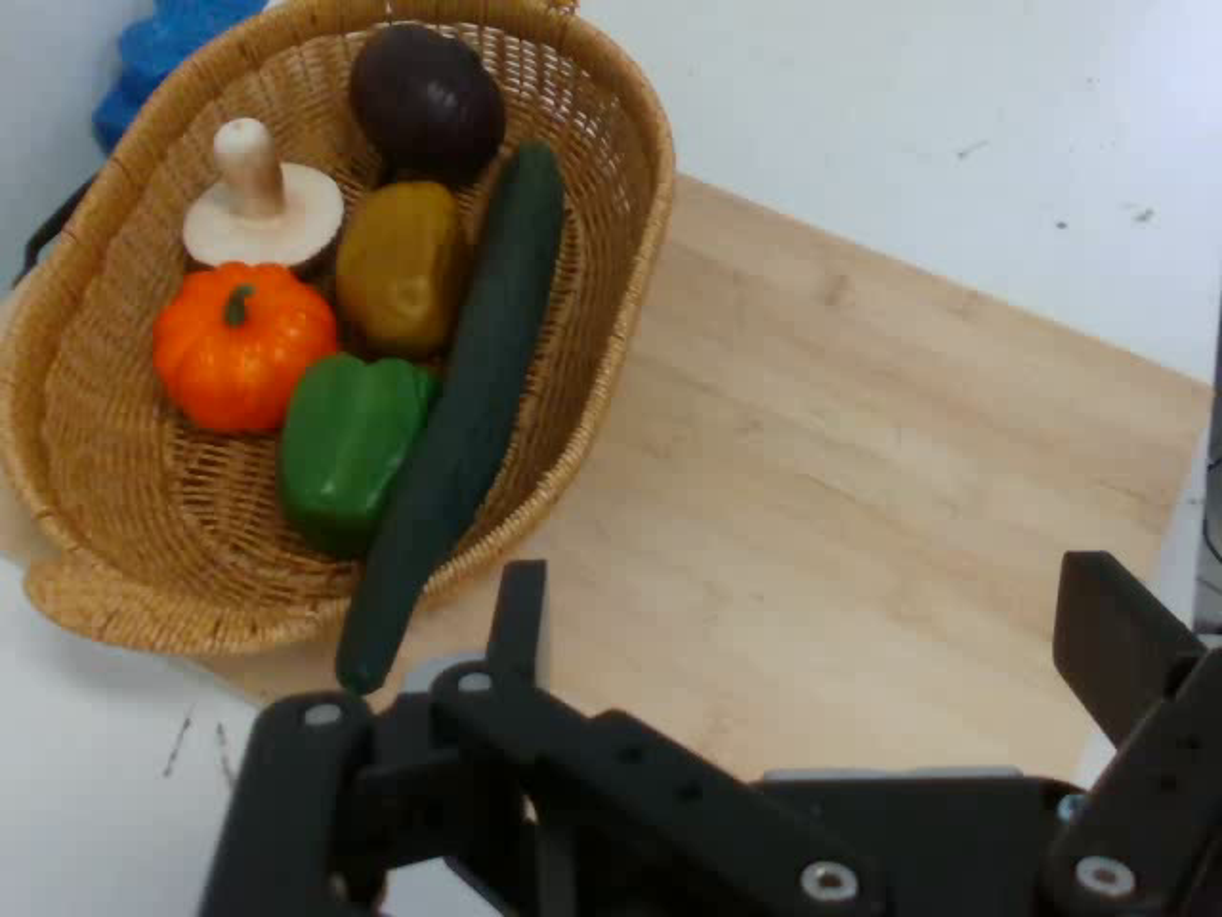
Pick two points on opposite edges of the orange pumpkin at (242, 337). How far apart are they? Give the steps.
True size ~ 8.2 cm
Endpoints: (186, 414), (291, 273)
Size in pixels = sqrt((291 - 186)**2 + (414 - 273)**2) = 176 px
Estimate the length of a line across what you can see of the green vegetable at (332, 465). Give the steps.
True size ~ 8.0 cm
Endpoints: (301, 533), (381, 361)
Size in pixels = sqrt((381 - 301)**2 + (533 - 361)**2) = 190 px
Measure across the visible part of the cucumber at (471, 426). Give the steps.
True size ~ 3.3 cm
Endpoints: (433, 413), (509, 439)
Size in pixels = sqrt((509 - 433)**2 + (439 - 413)**2) = 80 px
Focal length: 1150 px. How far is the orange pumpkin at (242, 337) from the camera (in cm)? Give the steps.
Depth = focal length * true size / size in pixels = 1150 * 8.2 / 176 = 53.6 cm
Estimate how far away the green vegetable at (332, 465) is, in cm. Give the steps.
Depth = focal length * true size / size in pixels = 1150 * 8.0 / 190 = 48.4 cm
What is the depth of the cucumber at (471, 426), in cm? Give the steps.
Depth = focal length * true size / size in pixels = 1150 * 3.3 / 80 = 47.4 cm
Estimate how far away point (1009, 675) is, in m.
0.50
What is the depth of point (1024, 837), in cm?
10.8
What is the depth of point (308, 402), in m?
0.49
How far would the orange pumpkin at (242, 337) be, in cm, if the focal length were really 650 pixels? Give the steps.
Depth = focal length * true size / size in pixels = 650 * 8.2 / 176 = 30.3 cm
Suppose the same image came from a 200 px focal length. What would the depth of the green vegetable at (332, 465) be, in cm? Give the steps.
Depth = focal length * true size / size in pixels = 200 * 8.0 / 190 = 8.4 cm
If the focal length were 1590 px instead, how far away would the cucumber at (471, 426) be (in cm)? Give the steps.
Depth = focal length * true size / size in pixels = 1590 * 3.3 / 80 = 65.6 cm
